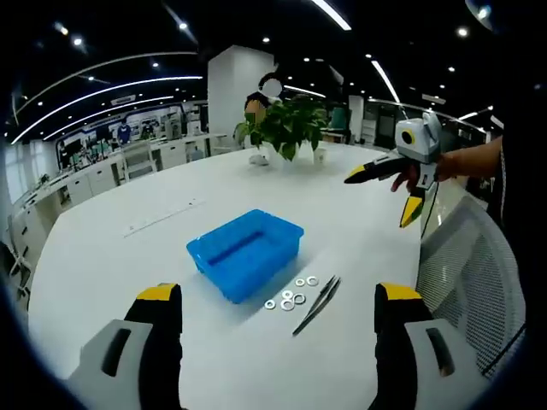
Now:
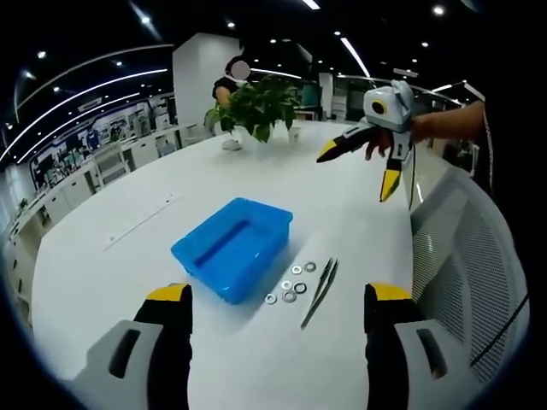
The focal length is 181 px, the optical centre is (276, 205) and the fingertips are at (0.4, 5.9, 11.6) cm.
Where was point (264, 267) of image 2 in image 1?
[270, 275]
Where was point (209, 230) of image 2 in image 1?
[226, 234]
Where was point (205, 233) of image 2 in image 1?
[221, 236]
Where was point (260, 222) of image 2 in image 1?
[273, 233]
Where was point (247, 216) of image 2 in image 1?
[262, 227]
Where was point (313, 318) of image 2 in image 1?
[307, 328]
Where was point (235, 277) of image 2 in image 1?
[241, 280]
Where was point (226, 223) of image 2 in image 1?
[242, 230]
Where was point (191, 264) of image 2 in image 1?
[205, 262]
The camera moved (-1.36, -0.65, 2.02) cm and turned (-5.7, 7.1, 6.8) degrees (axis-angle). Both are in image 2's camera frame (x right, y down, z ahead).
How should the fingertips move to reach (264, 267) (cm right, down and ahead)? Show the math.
Match in image 1: (270, 275)
Lens distortion: too large to triangulate
Estimated depth ~ 25.3 cm
Right of the camera ~ -1.8 cm
Down from the camera ~ 9.1 cm
Offset = (right, down, depth) - fingertips = (-1.8, 9.1, 25.3) - (0.4, 5.9, 11.6) = (-2.2, 3.2, 13.7) cm
Between the fingers? no
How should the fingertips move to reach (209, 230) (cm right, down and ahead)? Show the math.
Match in image 1: (226, 234)
Lens distortion: small
Without the rotation = (226, 234) rotated by (5.7, -7.1, -6.8) degrees = (205, 224)
Shift in y = 224 - 230 = -6 px, too small to triangulate
Estimated depth ~ 28.6 cm
Right of the camera ~ -11.2 cm
Down from the camera ~ 4.1 cm
Offset = (right, down, depth) - fingertips = (-11.2, 4.1, 28.6) - (0.4, 5.9, 11.6) = (-11.6, -1.8, 17.0) cm
Between the fingers? no
